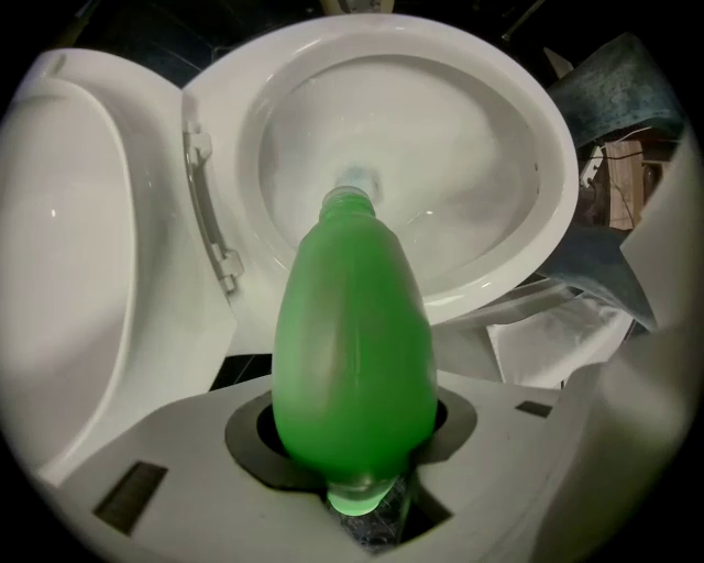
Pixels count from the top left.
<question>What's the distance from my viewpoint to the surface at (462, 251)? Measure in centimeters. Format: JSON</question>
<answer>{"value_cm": 20.2}</answer>
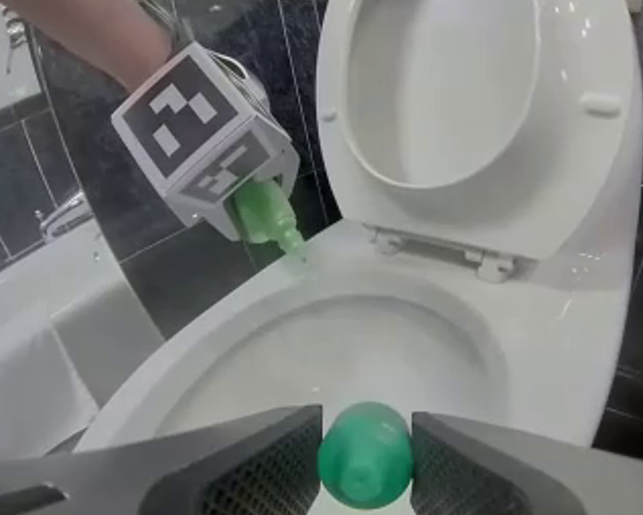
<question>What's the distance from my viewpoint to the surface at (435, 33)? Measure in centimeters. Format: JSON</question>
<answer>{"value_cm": 28.0}</answer>
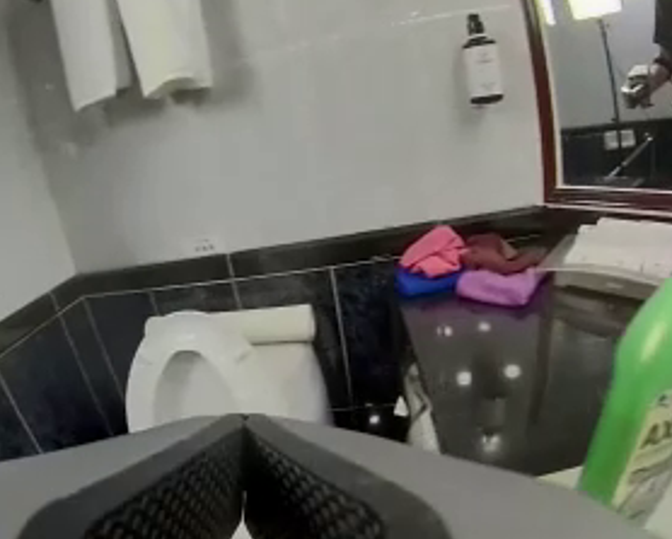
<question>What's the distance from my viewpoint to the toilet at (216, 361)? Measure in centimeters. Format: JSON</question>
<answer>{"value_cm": 62.9}</answer>
